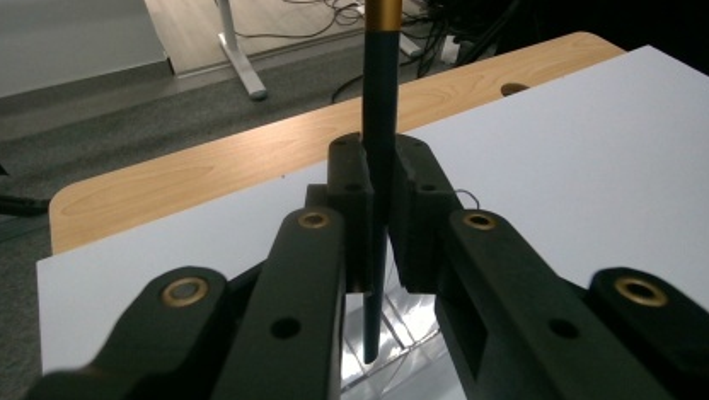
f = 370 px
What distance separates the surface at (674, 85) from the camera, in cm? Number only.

50.1

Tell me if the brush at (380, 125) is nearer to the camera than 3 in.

No.

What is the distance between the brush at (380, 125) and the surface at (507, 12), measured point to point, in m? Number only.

1.469

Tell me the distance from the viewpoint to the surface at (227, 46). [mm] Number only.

1724

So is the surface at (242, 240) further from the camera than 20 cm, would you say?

Yes.

